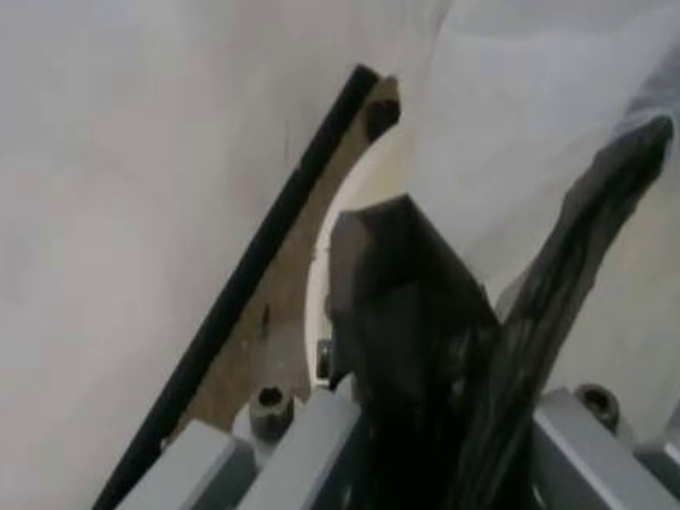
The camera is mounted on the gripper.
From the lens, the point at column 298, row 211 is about 65.4 centimeters away.
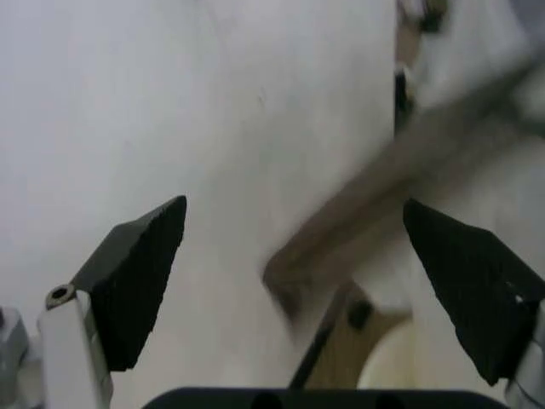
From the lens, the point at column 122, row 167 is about 25.0 centimeters away.
